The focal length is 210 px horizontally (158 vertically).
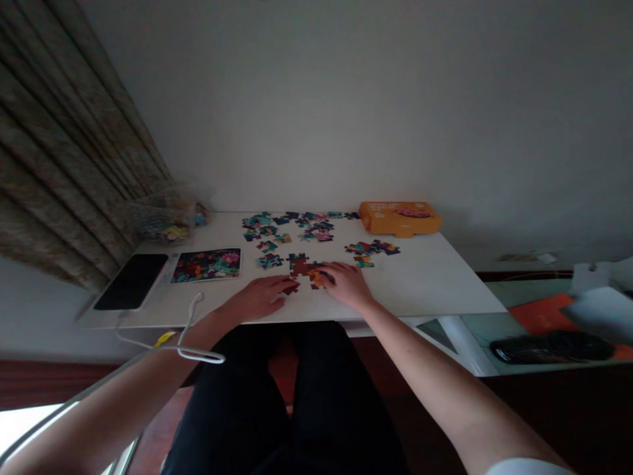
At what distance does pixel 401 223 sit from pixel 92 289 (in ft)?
2.618

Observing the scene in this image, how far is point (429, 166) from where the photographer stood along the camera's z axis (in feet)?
3.010

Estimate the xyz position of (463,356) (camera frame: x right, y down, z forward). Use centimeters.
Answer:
(45.7, 49.4, 66.0)

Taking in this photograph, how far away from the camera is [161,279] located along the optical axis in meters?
0.457

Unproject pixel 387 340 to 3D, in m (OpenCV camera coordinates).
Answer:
(0.119, 0.231, 0.352)

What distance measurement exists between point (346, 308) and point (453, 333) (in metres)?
0.531

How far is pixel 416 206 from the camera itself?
2.356 ft

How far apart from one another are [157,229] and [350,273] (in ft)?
1.661

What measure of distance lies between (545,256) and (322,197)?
1390mm

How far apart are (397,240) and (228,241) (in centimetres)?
50.3

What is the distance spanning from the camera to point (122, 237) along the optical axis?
0.470m

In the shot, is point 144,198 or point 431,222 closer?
point 144,198

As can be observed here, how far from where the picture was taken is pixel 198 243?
56.3 cm

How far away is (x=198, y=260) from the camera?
519mm

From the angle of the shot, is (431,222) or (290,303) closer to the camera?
(290,303)

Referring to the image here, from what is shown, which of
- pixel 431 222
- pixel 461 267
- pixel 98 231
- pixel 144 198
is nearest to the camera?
pixel 98 231

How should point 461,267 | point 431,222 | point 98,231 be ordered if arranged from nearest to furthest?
point 98,231 → point 461,267 → point 431,222

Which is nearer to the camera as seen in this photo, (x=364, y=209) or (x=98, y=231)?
(x=98, y=231)

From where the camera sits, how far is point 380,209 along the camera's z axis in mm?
671

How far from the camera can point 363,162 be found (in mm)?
816

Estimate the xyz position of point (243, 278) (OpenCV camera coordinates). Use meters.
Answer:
(-0.174, 0.130, 0.481)

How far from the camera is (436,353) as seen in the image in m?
0.313

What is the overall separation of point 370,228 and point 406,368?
443mm
